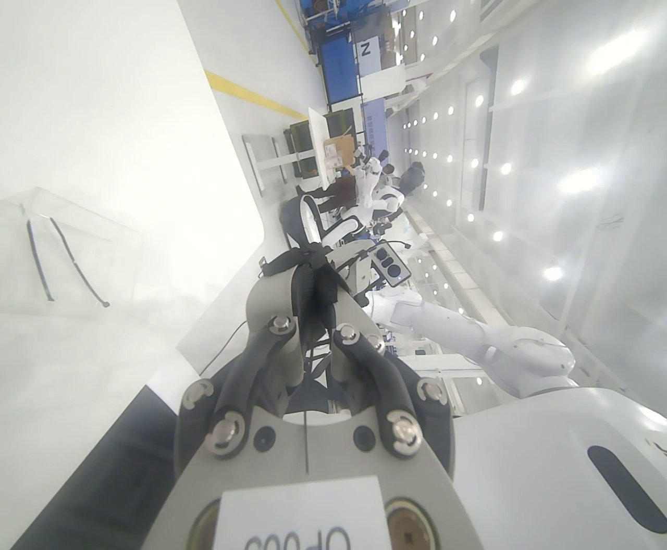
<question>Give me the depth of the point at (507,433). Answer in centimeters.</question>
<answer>32.0 cm</answer>
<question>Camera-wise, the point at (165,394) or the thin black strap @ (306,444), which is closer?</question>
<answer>the thin black strap @ (306,444)</answer>
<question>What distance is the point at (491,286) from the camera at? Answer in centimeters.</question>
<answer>519.2 cm</answer>
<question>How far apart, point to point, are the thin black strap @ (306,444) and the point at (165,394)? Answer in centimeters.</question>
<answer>79.7 cm</answer>
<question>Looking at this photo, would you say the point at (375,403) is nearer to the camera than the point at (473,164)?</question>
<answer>yep</answer>
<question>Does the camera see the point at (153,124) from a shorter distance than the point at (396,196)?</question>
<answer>yep</answer>
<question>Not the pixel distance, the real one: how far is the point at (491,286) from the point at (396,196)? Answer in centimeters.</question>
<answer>442.5 cm</answer>
